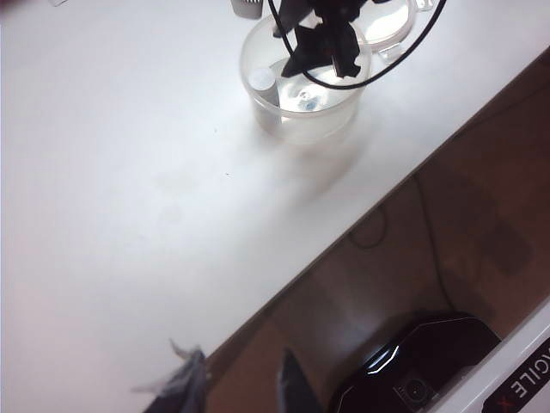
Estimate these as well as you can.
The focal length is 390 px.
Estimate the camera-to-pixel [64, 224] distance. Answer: 46.7 centimeters.
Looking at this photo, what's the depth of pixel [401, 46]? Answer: 54.5 centimeters.
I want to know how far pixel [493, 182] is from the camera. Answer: 124.4 centimeters.
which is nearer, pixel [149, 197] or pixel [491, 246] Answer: Pixel [149, 197].
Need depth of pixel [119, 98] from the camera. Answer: 52.6 centimeters.
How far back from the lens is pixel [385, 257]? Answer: 117.3 centimeters.
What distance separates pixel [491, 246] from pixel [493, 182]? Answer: 21.1 centimeters.
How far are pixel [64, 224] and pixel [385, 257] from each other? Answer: 91.6 centimeters.
